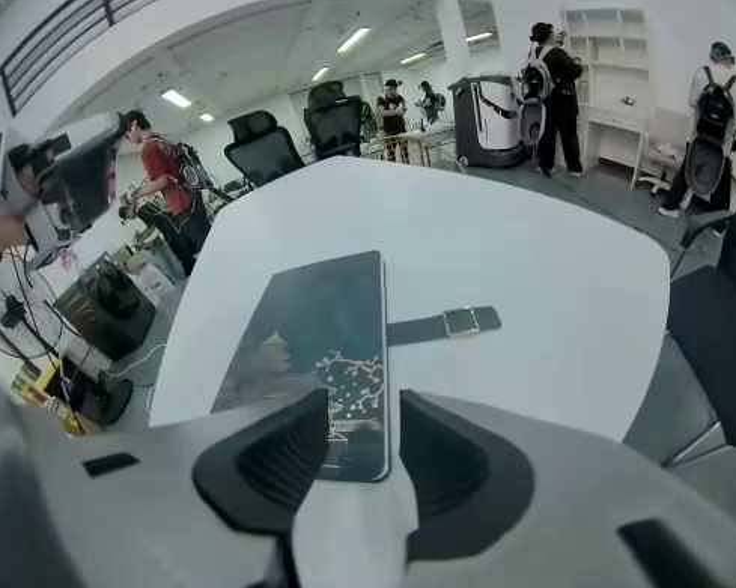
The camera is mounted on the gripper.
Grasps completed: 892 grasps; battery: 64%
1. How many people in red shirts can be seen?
Just one.
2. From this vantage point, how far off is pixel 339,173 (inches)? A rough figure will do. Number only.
27
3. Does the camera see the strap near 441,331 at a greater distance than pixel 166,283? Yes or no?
no
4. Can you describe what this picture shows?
A gripper with black fingers is over a dark notebook with a pagoda and blossom design on a white table, in a bright room where several people are standing in the background.
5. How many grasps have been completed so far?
So far, 892 grasps have been completed.
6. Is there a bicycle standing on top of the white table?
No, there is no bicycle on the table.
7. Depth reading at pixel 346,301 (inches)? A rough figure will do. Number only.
9
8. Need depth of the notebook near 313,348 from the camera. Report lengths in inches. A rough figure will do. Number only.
7
